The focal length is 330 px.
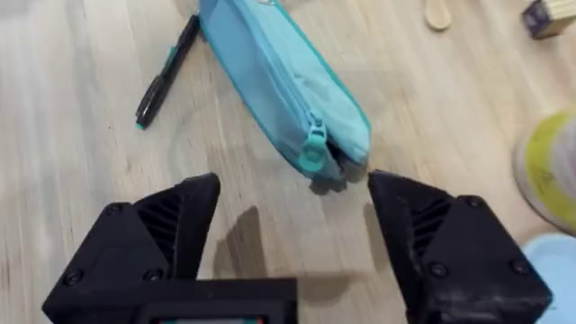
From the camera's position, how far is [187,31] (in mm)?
340

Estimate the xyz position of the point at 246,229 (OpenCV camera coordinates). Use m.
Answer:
(-0.041, 0.065, 0.298)

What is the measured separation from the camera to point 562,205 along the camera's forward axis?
0.839 feet

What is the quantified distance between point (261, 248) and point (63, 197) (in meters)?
0.195

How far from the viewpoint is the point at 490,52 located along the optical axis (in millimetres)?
330

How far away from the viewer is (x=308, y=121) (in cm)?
22.0

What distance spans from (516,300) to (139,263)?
12.0cm

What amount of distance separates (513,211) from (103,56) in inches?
16.79

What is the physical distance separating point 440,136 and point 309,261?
169 mm

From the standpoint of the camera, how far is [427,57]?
33.1 cm

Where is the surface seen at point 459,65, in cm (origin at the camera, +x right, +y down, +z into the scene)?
(16.7, -9.2, 32.8)

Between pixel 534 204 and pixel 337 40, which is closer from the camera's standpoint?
pixel 534 204

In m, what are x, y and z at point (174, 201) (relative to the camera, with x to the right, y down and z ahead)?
(-0.055, 0.021, 0.155)

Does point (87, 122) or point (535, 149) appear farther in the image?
point (87, 122)

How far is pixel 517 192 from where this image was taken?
0.295 m

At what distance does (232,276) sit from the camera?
0.946 ft

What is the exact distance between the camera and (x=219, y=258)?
11.52 inches

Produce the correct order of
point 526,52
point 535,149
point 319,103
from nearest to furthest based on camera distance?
point 319,103
point 535,149
point 526,52

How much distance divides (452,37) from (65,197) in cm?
41.2

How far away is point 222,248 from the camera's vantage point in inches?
11.59

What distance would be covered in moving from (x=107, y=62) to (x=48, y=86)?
0.065 meters

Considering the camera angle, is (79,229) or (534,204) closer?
(534,204)

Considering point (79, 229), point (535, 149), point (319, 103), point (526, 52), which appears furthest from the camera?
point (526, 52)
